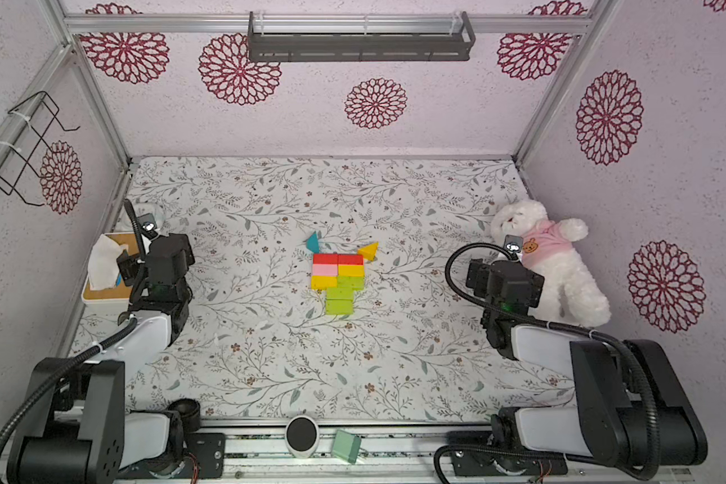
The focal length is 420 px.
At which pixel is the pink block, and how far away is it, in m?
(325, 268), 0.991 m
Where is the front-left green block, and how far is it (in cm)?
(335, 305), 95.0 cm
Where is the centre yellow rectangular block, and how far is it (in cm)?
(354, 268), 99.5 cm
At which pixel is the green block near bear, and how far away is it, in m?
(356, 282), 0.965 m
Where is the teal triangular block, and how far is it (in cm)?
(312, 242), 103.8 cm
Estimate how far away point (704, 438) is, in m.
0.424
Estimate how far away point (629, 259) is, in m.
0.876
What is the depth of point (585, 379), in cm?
47.3
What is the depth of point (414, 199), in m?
1.144
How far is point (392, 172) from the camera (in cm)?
120.9
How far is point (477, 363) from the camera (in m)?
0.866
